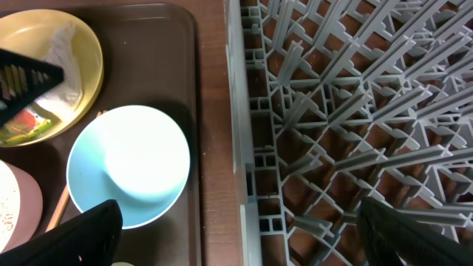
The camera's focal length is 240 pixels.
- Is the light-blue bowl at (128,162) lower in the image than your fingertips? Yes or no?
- No.
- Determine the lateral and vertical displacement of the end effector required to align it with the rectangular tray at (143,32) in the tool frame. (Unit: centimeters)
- To line the gripper up with the rectangular tray at (143,32) in its own frame, it should move 12.7 centimeters to the left and 6.0 centimeters up.
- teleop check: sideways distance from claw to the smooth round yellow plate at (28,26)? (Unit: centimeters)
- 27.4 centimeters to the left to line up with the smooth round yellow plate at (28,26).
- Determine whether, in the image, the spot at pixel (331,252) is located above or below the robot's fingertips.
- The spot at pixel (331,252) appears below the robot's fingertips in the image.
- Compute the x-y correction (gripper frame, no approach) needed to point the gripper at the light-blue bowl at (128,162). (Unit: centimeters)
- To center the light-blue bowl at (128,162) on the tool axis, the gripper moves 12.2 centimeters to the left and 7.6 centimeters down.
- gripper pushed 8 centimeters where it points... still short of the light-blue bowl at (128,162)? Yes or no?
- Yes.
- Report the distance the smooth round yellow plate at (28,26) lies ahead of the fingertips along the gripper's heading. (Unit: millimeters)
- Roughly 270 millimeters ahead of the tips.
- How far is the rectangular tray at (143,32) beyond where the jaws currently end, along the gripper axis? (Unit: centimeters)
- That'd be 28.3 centimeters.
